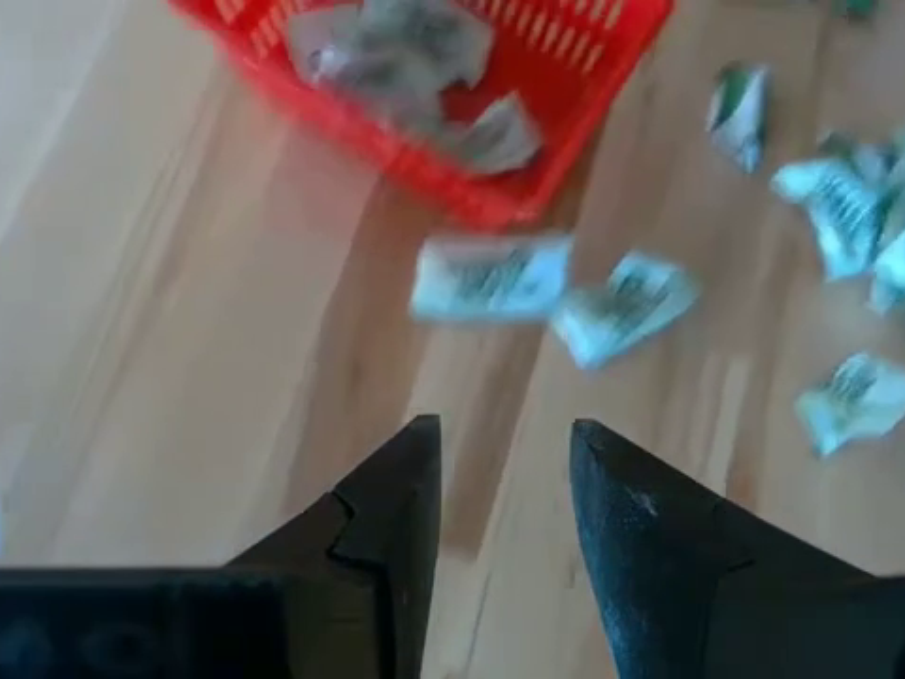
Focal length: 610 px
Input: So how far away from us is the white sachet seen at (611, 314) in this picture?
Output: 9.9 in
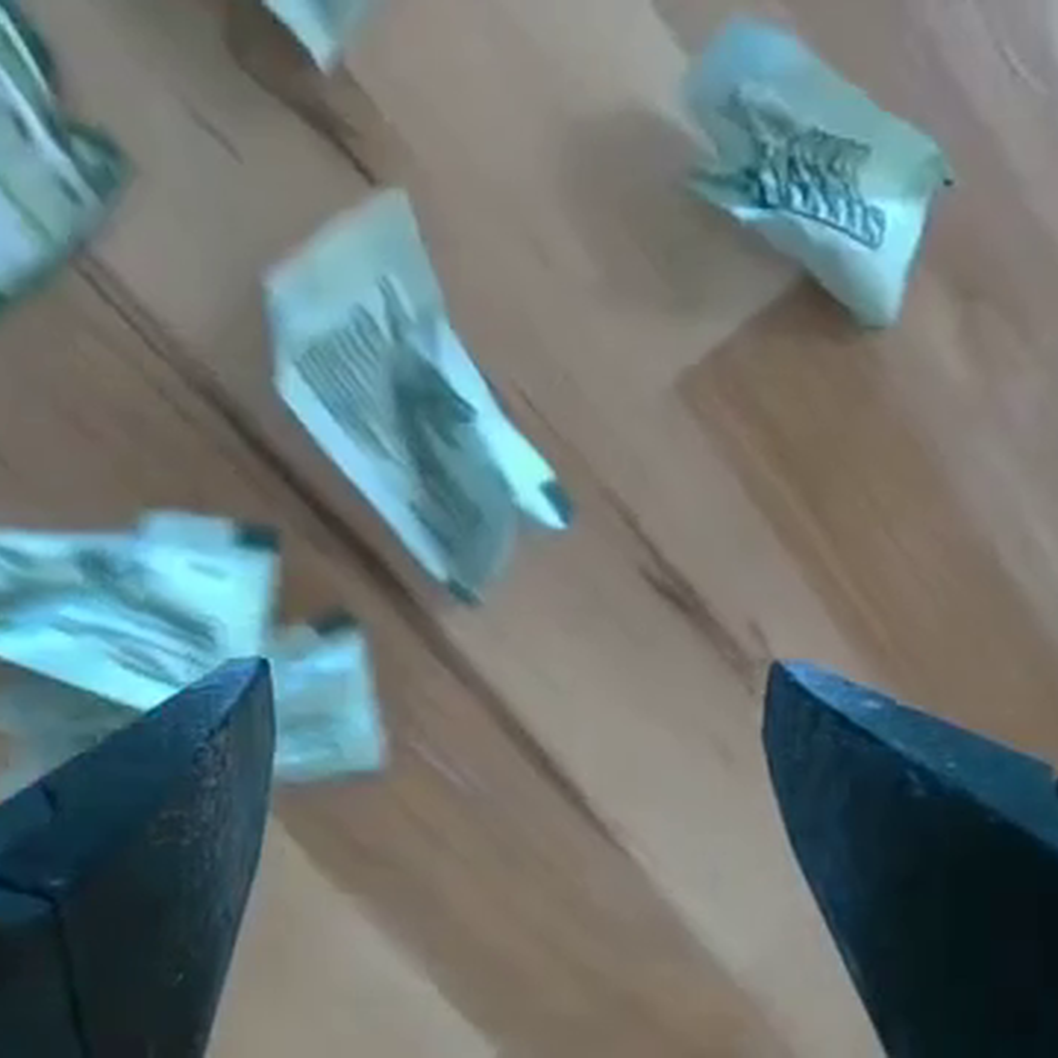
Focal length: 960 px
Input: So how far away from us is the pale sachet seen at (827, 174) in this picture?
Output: 5.6 in
